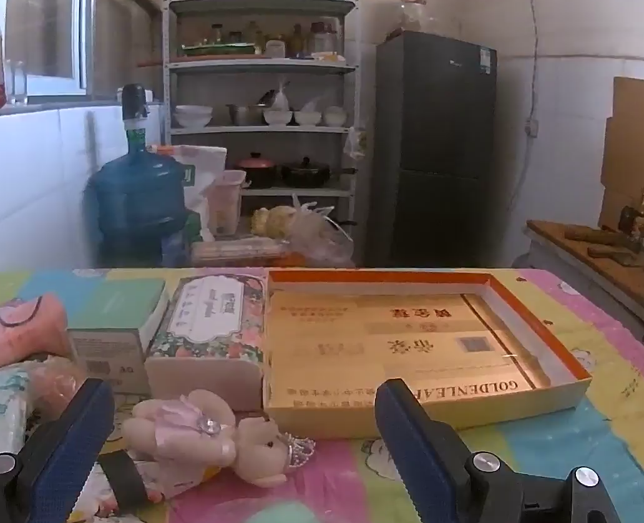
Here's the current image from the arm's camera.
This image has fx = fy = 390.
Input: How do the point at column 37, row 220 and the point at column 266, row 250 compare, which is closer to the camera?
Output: The point at column 37, row 220
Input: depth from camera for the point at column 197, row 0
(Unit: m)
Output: 1.570 m
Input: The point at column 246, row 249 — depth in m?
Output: 1.062 m
